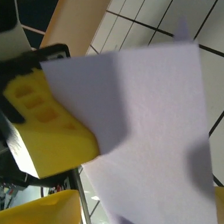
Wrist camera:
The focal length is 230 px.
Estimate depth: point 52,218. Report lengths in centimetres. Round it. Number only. 7
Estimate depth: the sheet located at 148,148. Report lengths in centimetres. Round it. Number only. 8
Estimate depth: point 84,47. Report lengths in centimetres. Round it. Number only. 70
